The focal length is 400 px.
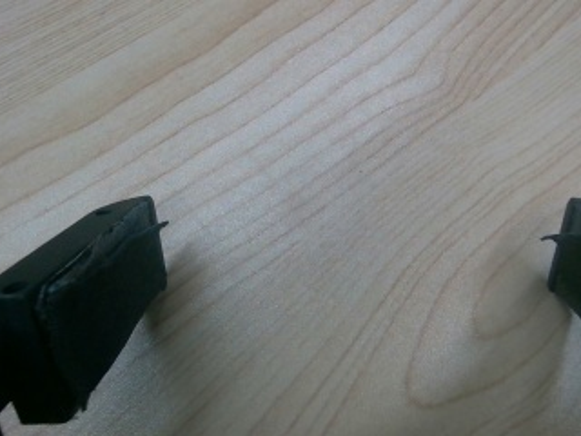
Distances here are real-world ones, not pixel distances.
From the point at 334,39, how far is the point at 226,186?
60 mm

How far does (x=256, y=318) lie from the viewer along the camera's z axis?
0.307 ft

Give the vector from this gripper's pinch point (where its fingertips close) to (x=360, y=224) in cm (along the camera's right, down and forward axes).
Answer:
(-0.2, 0.0, -1.0)

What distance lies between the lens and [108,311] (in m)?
0.070

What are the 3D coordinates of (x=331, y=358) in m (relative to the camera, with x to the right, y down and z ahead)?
(0.009, 0.032, 0.089)

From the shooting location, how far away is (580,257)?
72 mm

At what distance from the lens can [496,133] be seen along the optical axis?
10.8 cm

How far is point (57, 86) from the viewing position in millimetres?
125

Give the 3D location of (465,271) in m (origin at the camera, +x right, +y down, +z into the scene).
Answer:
(0.043, 0.013, 0.094)

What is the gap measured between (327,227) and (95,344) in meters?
0.057

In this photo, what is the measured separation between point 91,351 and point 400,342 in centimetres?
6.2

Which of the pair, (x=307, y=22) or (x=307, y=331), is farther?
(x=307, y=22)

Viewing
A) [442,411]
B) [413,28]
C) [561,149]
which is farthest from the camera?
[413,28]

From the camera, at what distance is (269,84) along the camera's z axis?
0.120m

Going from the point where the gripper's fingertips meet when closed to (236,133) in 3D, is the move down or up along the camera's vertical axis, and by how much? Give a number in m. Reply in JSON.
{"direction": "up", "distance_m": 0.026}

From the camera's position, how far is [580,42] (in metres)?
0.118

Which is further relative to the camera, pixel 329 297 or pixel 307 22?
pixel 307 22

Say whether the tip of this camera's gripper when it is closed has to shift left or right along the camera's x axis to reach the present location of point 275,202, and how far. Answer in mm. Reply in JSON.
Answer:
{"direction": "left", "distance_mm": 24}

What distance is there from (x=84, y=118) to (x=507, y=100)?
4.90 inches

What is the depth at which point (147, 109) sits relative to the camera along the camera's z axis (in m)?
0.119

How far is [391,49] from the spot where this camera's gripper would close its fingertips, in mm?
57

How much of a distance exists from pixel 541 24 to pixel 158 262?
13.7cm

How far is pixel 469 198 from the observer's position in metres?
0.101

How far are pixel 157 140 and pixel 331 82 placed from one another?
53mm

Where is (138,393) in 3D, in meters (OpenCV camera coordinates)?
(-0.033, 0.039, 0.090)

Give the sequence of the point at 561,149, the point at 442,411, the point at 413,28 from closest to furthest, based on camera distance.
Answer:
1. the point at 442,411
2. the point at 561,149
3. the point at 413,28

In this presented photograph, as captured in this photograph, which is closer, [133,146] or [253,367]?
[253,367]
